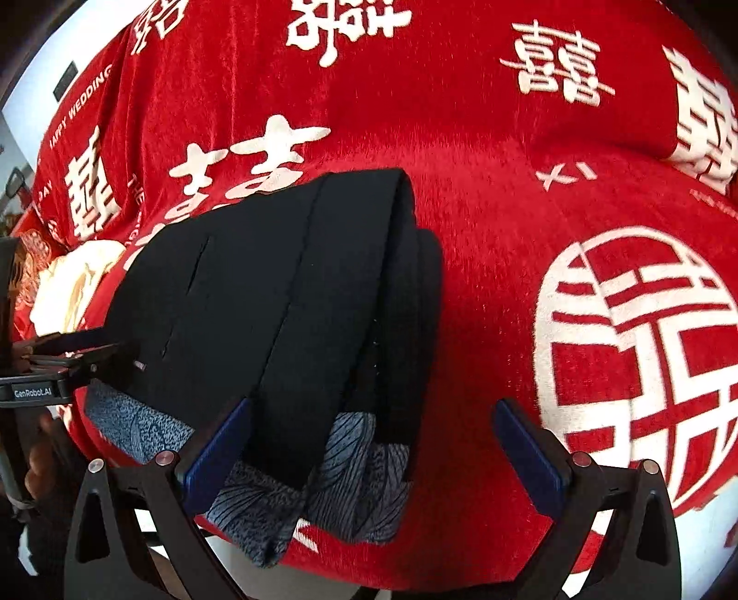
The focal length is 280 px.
Identify the one closer to the camera: the spot at <539, 111> or the spot at <215, 438>.
=> spot at <215, 438>
Measure the spot at <562, 476> to the spot at <215, 438>, straight line. I need it in m. Just the number.
=> 0.107
What is the depth value of the spot at <577, 187> in m? Just the number.
=> 0.267
Compute the depth of the spot at <562, 476> in camera coordinates. I need it in m. Just the number.
=> 0.056
Please give distance of the spot at <539, 111> from the spot at <465, 427>. I need it in m. Just the number.
=> 0.438
I want to know how far the spot at <465, 427> is from the camera. I need it in m. Just the number.
=> 0.143
